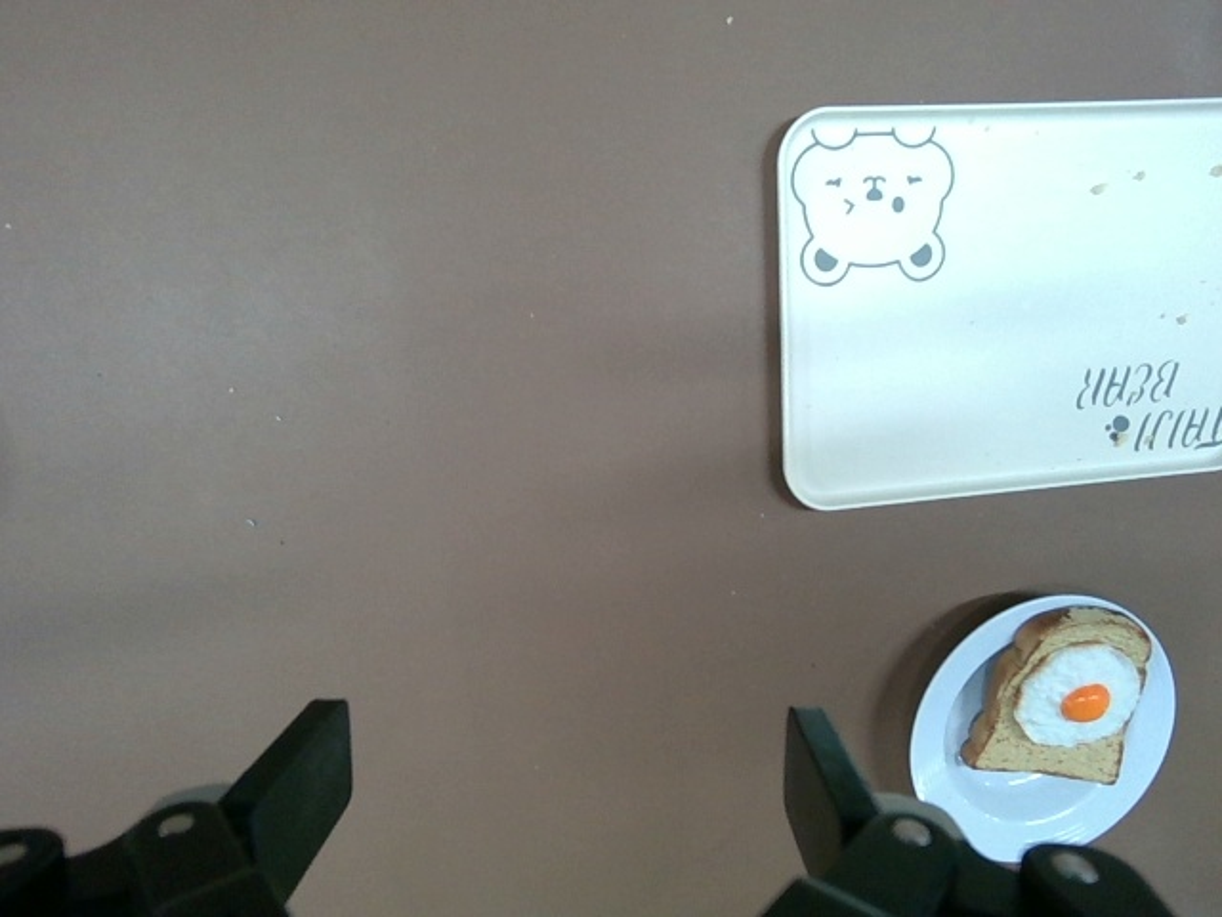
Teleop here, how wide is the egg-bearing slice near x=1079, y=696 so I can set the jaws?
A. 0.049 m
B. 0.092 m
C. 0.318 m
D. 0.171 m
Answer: B. 0.092 m
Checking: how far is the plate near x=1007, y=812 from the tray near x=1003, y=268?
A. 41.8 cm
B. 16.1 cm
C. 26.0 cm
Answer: A. 41.8 cm
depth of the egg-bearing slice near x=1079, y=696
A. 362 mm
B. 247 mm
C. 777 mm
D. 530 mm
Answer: D. 530 mm
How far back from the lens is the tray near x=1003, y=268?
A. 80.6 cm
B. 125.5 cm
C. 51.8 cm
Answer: C. 51.8 cm
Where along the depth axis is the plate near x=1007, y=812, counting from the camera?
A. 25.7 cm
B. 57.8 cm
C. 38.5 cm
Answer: B. 57.8 cm
